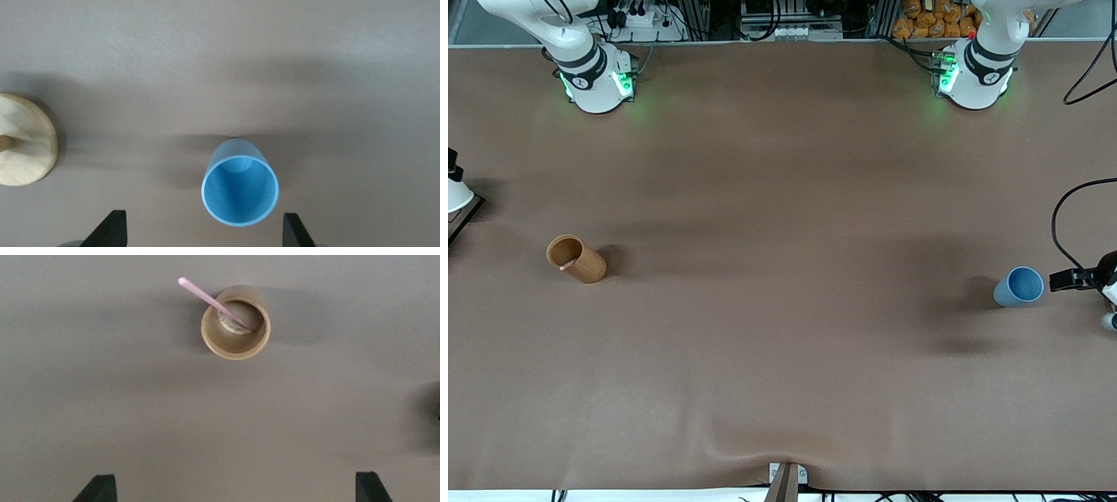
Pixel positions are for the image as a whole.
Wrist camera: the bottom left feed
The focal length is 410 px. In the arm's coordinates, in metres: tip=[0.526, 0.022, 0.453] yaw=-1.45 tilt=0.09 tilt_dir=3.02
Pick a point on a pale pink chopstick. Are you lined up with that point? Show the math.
Pale pink chopstick: pixel (212, 301)
Going straight down, the gripper lands at: (260, 307)
Error right in the image ≈ -0.052 m
Error up in the image ≈ 0.030 m
Image right, in the arm's axes = (cos(yaw), sin(yaw)) = (cos(-1.45), sin(-1.45)) = (0.121, -0.993)
Image up, in the arm's axes = (-sin(yaw), cos(yaw)) = (0.993, 0.121)
Move = error right · image right + error up · image up = -0.052 · (0.121, -0.993) + 0.030 · (0.993, 0.121) = (0.023, 0.055) m
Goal = tip + move = (0.526, 0.022) + (0.023, 0.055) = (0.549, 0.077) m
Length of the move = √(0.023² + 0.055²) = 0.060 m
Lined up (within 0.02 m)? 0.060 ≥ 0.02, so no
